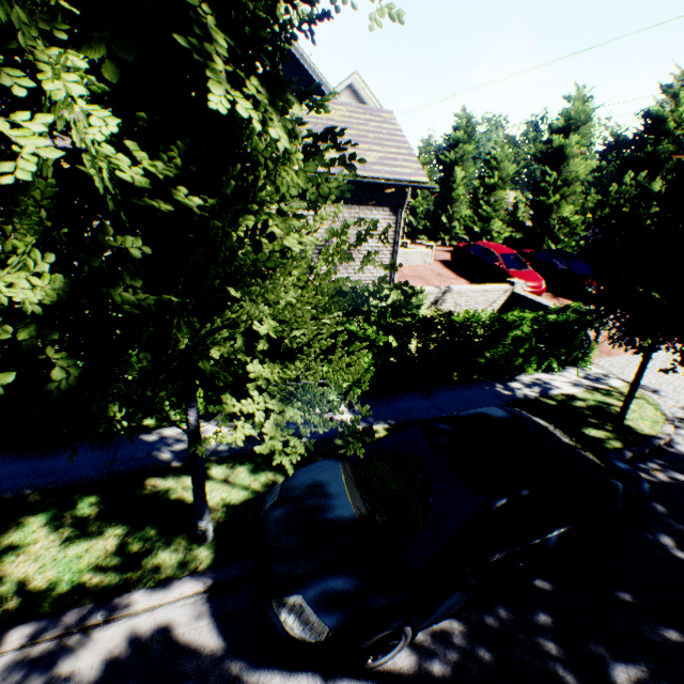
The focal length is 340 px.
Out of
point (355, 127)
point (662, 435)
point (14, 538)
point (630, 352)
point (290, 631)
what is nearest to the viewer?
point (290, 631)

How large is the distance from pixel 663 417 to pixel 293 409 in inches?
357

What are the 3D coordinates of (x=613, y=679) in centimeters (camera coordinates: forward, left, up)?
(338, -269, -333)

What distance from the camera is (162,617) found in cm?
366

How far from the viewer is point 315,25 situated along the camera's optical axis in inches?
102

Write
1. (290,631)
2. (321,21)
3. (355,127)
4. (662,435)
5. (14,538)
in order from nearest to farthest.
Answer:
(321,21), (290,631), (14,538), (662,435), (355,127)

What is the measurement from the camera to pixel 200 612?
3.72 m

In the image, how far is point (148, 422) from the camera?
22.0 feet

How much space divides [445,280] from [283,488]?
13461mm

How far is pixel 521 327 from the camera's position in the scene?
8578 millimetres

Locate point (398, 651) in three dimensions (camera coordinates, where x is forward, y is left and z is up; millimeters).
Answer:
(3383, -555, -3060)

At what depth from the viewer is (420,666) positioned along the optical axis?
3389 millimetres

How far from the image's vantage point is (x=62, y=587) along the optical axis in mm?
3766

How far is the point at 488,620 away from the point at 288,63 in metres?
18.5

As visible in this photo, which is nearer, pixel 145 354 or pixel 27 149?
pixel 27 149

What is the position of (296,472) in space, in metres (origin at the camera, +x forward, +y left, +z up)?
(4.29, 0.57, -1.64)

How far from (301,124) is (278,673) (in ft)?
16.0

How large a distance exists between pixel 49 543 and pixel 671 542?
8.35 metres

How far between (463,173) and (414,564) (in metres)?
34.0

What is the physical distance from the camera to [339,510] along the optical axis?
3.71m

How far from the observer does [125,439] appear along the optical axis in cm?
607

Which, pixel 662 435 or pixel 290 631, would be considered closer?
pixel 290 631
